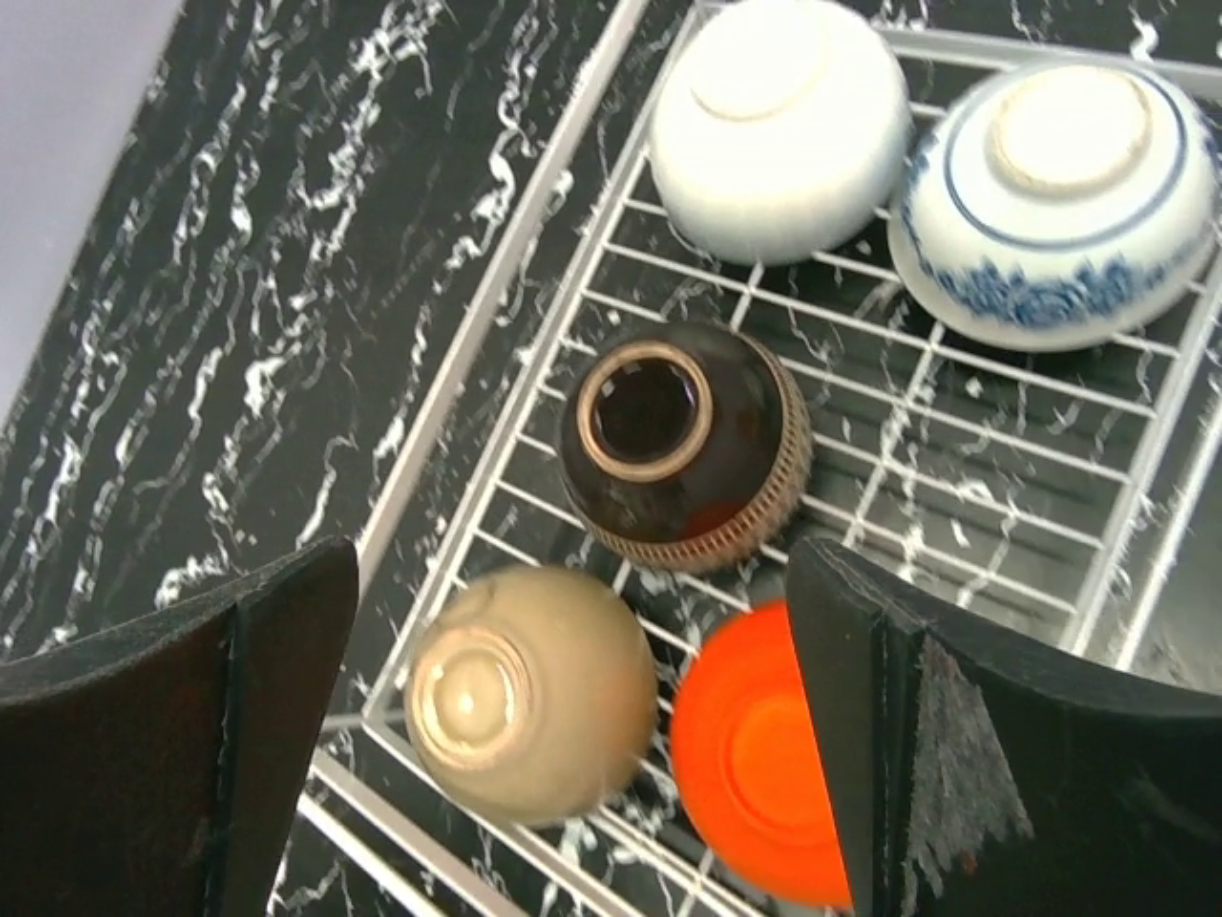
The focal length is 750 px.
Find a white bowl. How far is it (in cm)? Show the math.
Pixel: (778, 128)
Endpoints: (652, 132), (907, 132)
Size in pixels = 907 - 652 = 255 px
True size ≈ 10.6 cm
Distance = focal length · true size / size in pixels = 750 · 10.6 / 255 = 31.2 cm
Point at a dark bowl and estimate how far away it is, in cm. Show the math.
Pixel: (684, 425)
Endpoints: (558, 447), (810, 447)
Size in pixels = 810 - 558 = 252 px
True size ≈ 10.1 cm
Distance = focal length · true size / size in pixels = 750 · 10.1 / 252 = 30.1 cm
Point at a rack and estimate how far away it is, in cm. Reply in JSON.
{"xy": [990, 472], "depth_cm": 33.3}
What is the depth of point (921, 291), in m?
0.307
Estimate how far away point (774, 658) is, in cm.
25.9
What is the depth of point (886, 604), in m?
0.104
